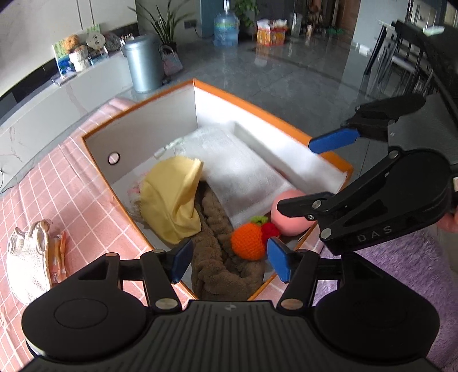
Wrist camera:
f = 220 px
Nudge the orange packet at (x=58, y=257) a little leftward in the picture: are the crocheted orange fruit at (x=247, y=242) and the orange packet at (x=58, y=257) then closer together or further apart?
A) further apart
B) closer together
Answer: A
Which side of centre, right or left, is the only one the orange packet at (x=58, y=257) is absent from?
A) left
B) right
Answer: B
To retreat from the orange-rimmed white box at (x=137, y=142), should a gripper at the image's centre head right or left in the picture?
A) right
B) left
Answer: A
